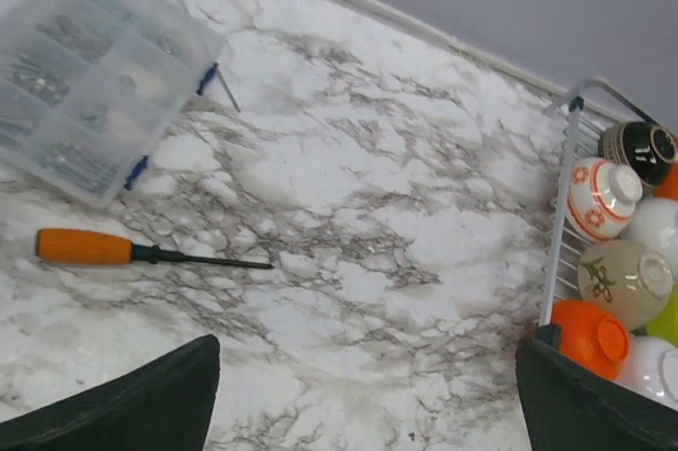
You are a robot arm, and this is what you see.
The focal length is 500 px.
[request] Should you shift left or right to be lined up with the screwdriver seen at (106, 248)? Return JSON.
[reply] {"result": "left"}
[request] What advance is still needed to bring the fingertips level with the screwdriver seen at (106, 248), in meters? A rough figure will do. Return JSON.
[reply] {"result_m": 0.19}
